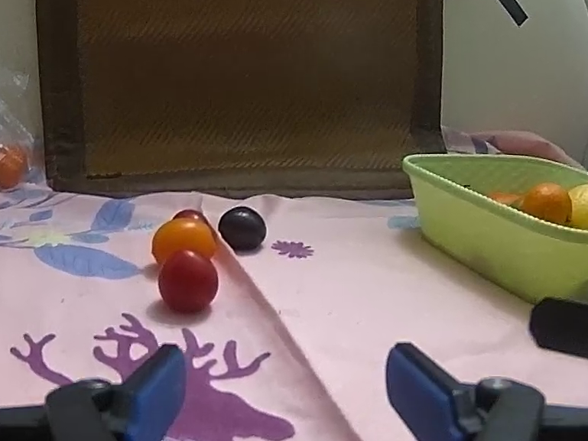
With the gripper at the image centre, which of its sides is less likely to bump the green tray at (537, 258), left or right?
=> left
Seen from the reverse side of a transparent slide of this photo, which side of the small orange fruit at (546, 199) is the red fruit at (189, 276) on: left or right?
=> right
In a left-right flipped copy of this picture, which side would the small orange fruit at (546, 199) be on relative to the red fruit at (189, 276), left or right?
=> left
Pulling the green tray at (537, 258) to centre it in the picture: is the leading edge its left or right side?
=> left
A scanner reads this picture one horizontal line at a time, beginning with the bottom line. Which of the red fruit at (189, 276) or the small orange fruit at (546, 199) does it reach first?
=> the red fruit
